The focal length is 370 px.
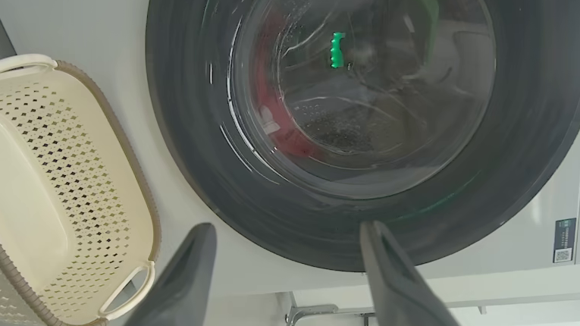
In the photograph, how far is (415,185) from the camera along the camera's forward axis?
47.9 cm

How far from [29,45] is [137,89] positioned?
15.0 centimetres

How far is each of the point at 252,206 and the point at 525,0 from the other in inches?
14.40

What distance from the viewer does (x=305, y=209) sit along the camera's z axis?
505 mm

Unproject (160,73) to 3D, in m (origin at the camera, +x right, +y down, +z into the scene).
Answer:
(-0.149, -0.103, 0.436)

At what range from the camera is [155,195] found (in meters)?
0.531

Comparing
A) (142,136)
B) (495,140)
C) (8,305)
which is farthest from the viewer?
(142,136)

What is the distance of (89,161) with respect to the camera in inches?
19.94

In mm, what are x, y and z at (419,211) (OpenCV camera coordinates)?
(164, 61, 469)

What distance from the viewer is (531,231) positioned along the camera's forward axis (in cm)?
46.7

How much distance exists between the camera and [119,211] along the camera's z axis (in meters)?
0.530

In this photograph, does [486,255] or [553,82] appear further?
[486,255]

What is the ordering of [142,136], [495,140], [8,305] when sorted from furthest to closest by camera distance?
[142,136] > [495,140] > [8,305]

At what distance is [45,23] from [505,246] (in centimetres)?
65.1

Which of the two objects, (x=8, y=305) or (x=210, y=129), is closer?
(x=8, y=305)

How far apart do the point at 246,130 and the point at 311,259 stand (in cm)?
19.7

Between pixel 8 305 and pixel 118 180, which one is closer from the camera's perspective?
pixel 8 305

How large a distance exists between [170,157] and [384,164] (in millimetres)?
289

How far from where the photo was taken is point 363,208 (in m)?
0.493

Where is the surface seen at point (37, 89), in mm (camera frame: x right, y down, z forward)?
(-303, -88, 443)

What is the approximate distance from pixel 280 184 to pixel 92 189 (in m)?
0.268

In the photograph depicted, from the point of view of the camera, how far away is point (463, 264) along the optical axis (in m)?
0.486

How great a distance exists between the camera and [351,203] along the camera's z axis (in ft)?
1.653
